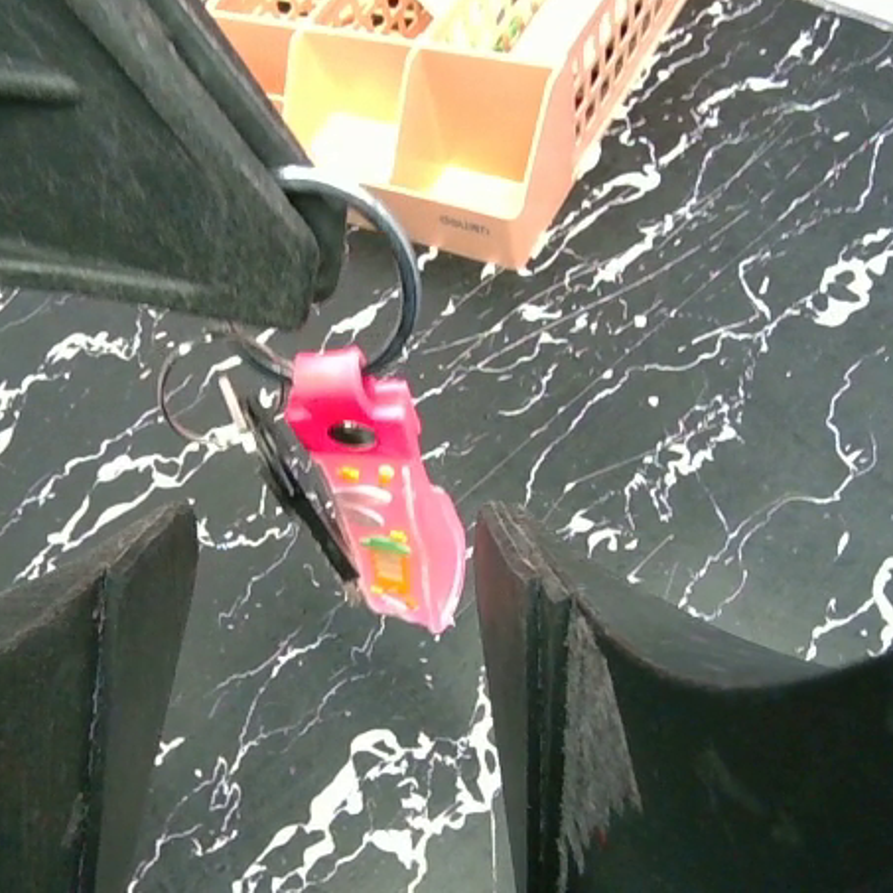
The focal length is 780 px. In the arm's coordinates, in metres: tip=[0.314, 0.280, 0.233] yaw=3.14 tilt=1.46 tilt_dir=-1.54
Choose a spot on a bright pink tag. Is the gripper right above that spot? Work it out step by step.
Bright pink tag: pixel (355, 420)
Where the gripper would land: (333, 514)
Offset right in the image ≈ 0.015 m
Offset up in the image ≈ -0.006 m, ignoring height (the point only appears above the landing spot because of the viewpoint)
Image right, in the arm's axes = (cos(yaw), sin(yaw)) = (cos(3.14), sin(3.14)) = (-1.000, 0.002)
Image up, in the arm's axes = (-sin(yaw), cos(yaw)) = (-0.002, -1.000)
Move = offset right × image right + offset up × image up = 0.015 × (-1.000, 0.002) + (-0.006) × (-0.002, -1.000) = (-0.015, 0.006) m
Goal = tip + move = (0.314, 0.280) + (-0.015, 0.006) = (0.299, 0.286) m
Distance to move = √((-0.015)² + 0.006²) = 0.016 m
Lined up (within 0.02 m)? 0.016 < 0.02, so yes
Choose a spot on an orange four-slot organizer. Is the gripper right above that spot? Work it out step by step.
Orange four-slot organizer: pixel (468, 113)
Where the gripper would land: (333, 514)
Offset right in the image ≈ 0.030 m
Offset up in the image ≈ 0.318 m
Image right, in the arm's axes = (cos(yaw), sin(yaw)) = (cos(3.14), sin(3.14)) = (-1.000, 0.002)
Image up, in the arm's axes = (-sin(yaw), cos(yaw)) = (-0.002, -1.000)
Move = offset right × image right + offset up × image up = 0.030 × (-1.000, 0.002) + 0.318 × (-0.002, -1.000) = (-0.031, -0.318) m
Goal = tip + move = (0.314, 0.280) + (-0.031, -0.318) = (0.283, -0.038) m
Distance to move = √((-0.031)² + (-0.318)²) = 0.320 m
Lined up (within 0.02 m)? 0.320 ≥ 0.02, so no
